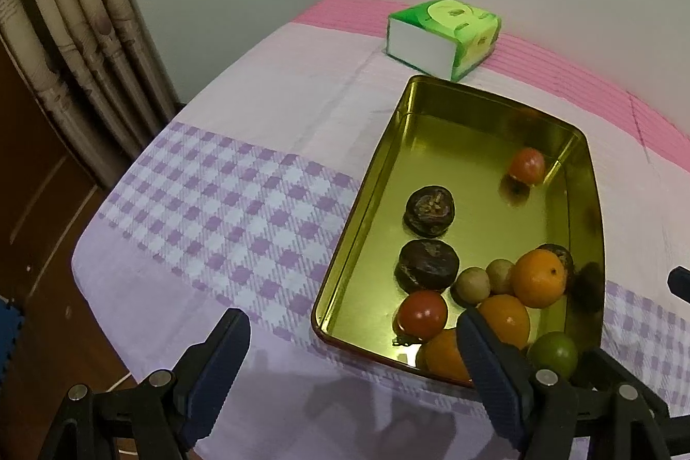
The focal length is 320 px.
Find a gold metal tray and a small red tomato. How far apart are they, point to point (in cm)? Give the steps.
Gold metal tray: pixel (454, 136), depth ≈ 28.3 cm
Small red tomato: pixel (422, 313), depth ≈ 18.1 cm
Gap in the image plane ≈ 14.8 cm
Depth gap = 28.3 - 18.1 = 10.2 cm
Distance = √(gap in the image plane² + depth gap²) = √(14.8² + 10.2²) = 18.0 cm
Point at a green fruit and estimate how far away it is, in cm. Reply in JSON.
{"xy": [554, 351], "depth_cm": 15.7}
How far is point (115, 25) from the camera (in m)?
0.608
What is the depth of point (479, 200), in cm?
24.9
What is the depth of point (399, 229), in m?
0.236
